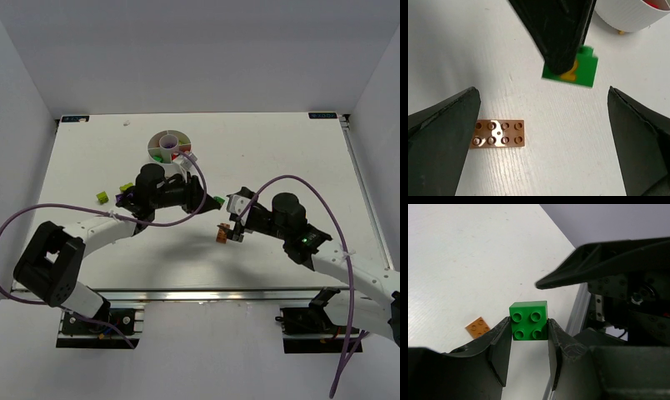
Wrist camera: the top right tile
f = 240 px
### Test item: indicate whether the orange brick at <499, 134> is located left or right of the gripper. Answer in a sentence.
Relative to my fingers, the orange brick at <499, 134> is on my left.

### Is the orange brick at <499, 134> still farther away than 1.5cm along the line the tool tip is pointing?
yes

